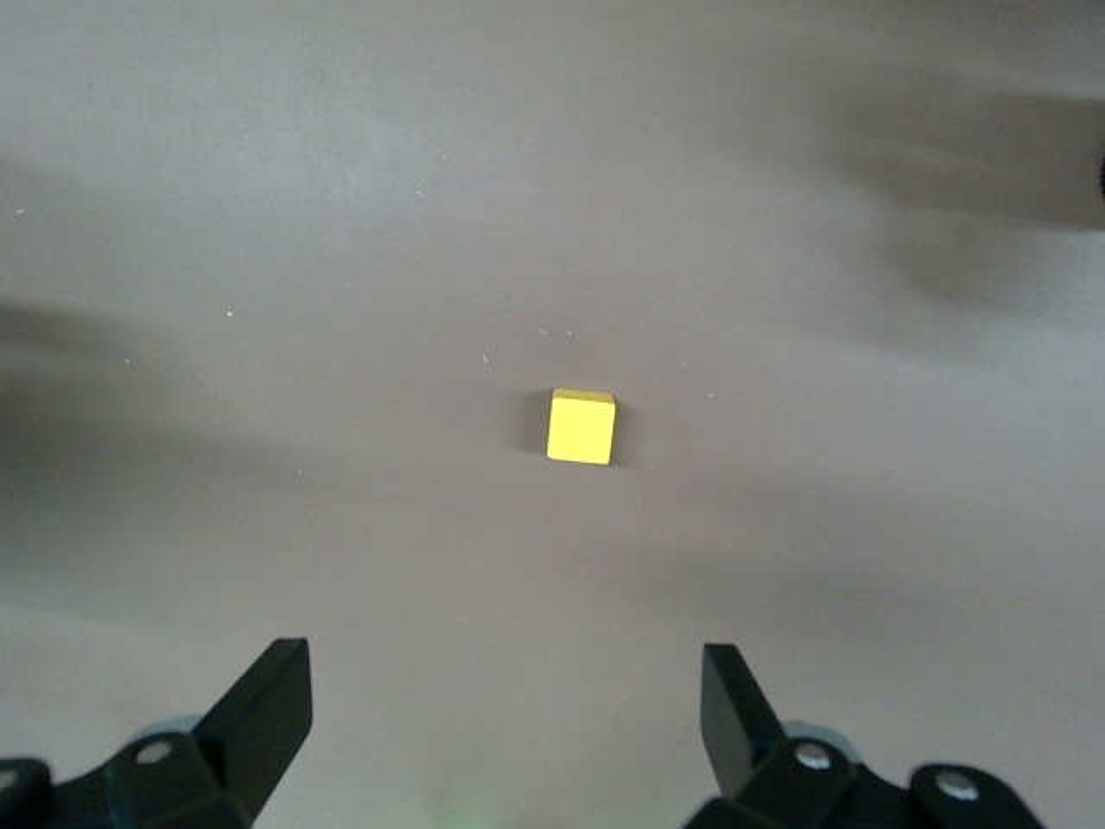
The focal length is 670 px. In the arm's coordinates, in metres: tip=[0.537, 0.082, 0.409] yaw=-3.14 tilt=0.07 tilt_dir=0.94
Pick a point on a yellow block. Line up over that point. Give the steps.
Yellow block: at (580, 422)
Where the gripper would land: (556, 413)
Gap right in the image: about 0.019 m
Gap up in the image: about -0.006 m
Image right, in the arm's axes = (cos(yaw), sin(yaw)) = (cos(-3.14), sin(-3.14)) = (-1.000, -0.002)
Image up, in the arm's axes = (-sin(yaw), cos(yaw)) = (0.002, -1.000)
Move = gap right * image right + gap up * image up = 0.019 * (-1.000, -0.002) + (-0.006) * (0.002, -1.000) = (-0.019, 0.006) m
Goal = tip + move = (0.537, 0.082) + (-0.019, 0.006) = (0.518, 0.088) m
Distance to move = sqrt((-0.019)^2 + 0.006^2) = 0.01992 m
Lined up to begin with (within 0.02 m)? 0.01992 < 0.02, so yes
